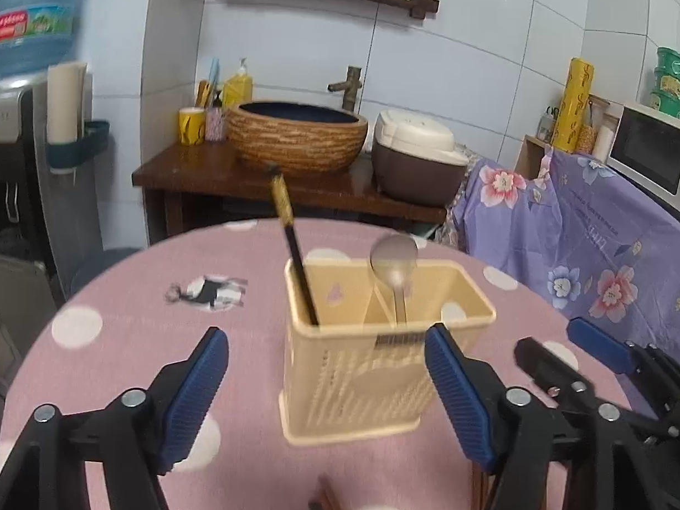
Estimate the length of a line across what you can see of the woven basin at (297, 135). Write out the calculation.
True span: about 35.8 cm
Edges: (224, 131), (362, 146)
Span in the image = sqrt((362 - 224)^2 + (146 - 131)^2) = 139 px
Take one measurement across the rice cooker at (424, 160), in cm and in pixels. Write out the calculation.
True span: about 22.6 cm
Edges: (371, 149), (465, 169)
Span in the image = sqrt((465 - 371)^2 + (169 - 149)^2) = 96 px
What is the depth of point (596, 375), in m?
0.35
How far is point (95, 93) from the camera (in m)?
0.67
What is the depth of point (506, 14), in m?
0.92
